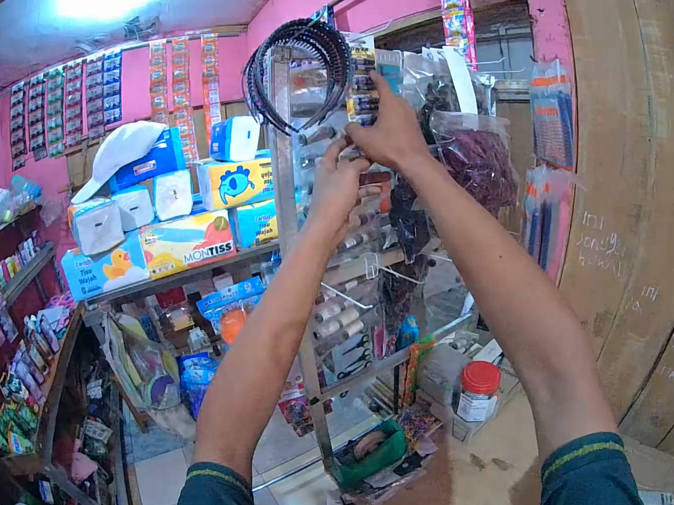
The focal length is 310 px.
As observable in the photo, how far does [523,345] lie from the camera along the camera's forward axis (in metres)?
0.208

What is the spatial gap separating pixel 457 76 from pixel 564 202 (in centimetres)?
43.4

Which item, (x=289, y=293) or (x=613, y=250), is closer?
(x=289, y=293)

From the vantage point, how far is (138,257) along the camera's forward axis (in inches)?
20.23

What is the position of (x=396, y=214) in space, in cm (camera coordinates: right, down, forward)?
(11.2, -7.2, 56.6)

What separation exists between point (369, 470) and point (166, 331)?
762mm

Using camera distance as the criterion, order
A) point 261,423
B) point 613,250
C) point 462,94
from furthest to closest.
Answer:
point 613,250
point 462,94
point 261,423

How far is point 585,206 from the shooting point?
561mm

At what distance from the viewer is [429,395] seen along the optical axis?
75.3 cm

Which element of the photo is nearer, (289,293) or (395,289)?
(289,293)

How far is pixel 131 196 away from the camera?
534mm

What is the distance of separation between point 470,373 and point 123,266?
79.1 cm

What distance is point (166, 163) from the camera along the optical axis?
58.6 cm

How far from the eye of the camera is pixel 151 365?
2.013 ft

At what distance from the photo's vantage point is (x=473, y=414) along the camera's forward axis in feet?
2.040

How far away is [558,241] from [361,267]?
50.8cm

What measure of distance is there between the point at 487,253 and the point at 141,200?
0.640 metres

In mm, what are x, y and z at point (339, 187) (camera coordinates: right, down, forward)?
(2, -70, 326)

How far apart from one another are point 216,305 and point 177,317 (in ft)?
0.933

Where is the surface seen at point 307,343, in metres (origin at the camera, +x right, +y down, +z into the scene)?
(-0.054, 0.162, 0.532)

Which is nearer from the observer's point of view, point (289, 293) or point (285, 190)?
point (289, 293)

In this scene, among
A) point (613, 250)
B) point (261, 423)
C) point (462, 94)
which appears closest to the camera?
point (261, 423)

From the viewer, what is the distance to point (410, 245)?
1.855 feet
